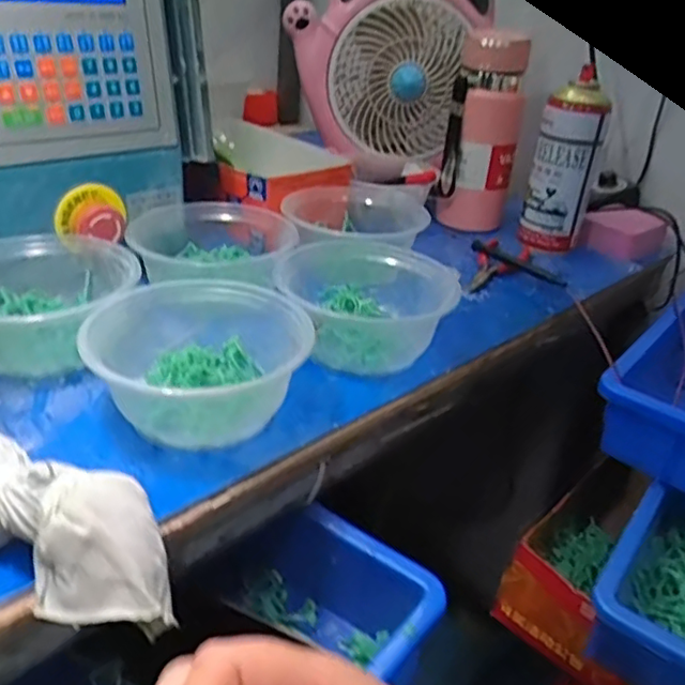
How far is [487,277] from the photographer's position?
2.087ft

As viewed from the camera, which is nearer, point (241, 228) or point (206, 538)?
point (206, 538)

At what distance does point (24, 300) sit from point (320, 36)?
46.1 centimetres

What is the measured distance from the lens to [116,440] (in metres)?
0.396

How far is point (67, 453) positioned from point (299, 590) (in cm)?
18.6

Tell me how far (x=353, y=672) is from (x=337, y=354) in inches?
11.26

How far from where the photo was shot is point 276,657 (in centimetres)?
19.8

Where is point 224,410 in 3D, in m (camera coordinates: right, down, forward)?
(-0.071, 0.041, 0.395)

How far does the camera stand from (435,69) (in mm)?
779

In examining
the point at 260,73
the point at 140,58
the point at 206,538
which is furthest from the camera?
the point at 260,73

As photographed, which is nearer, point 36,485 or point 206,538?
point 36,485

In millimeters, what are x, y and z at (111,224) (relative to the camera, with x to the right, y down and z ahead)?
(-183, -94, 524)

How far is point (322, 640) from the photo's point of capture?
44.1cm

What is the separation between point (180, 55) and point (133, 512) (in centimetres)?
40.6

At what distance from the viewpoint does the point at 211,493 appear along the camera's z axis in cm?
37.3

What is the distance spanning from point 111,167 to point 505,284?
36.9cm

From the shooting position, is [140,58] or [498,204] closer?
[140,58]

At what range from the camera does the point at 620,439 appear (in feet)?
1.854

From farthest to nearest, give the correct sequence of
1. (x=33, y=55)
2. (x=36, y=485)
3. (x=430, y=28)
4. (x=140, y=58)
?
(x=430, y=28)
(x=140, y=58)
(x=33, y=55)
(x=36, y=485)

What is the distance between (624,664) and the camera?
473 mm

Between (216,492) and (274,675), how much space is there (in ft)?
0.611

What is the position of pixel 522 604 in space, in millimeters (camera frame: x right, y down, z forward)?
(167, 243, 614)

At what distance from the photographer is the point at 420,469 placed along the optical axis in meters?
1.225
